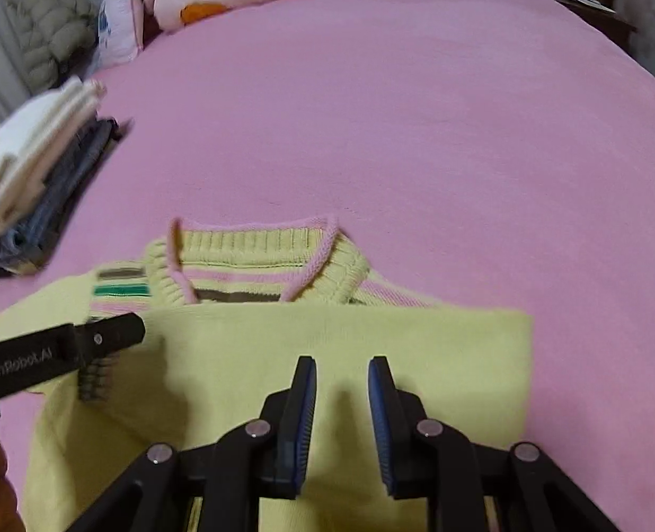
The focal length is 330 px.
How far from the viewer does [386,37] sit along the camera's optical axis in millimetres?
397

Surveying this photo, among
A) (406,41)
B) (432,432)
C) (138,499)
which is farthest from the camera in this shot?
(406,41)

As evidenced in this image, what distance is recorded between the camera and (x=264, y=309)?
0.602 feet

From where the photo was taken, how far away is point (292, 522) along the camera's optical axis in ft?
0.40

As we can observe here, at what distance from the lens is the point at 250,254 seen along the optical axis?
8.39 inches

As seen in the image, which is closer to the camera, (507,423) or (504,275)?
(507,423)

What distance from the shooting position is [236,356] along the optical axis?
0.574ft

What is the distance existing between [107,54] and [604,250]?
153.1 centimetres

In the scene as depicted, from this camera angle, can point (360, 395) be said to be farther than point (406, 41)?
No

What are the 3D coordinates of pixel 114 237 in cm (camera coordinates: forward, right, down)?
(27.1, -21.1, -3.0)

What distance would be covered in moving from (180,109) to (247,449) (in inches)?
18.38

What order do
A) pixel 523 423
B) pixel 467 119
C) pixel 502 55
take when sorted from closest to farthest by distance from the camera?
pixel 523 423 < pixel 467 119 < pixel 502 55

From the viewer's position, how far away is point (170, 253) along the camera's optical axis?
22.3 cm

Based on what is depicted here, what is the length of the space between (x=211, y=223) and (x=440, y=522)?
9.62 inches

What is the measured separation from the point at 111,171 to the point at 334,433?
0.42m

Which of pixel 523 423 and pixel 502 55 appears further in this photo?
pixel 502 55

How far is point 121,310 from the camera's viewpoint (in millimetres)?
213

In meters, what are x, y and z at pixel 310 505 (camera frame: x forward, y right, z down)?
(0.125, -0.010, 0.115)

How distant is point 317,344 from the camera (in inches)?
6.69

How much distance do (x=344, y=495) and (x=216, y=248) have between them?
0.18 meters

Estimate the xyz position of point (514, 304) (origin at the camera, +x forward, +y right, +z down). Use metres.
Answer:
(0.159, 0.105, 0.021)

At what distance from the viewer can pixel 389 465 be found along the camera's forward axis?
2.61 inches

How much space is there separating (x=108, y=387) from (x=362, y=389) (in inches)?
6.71
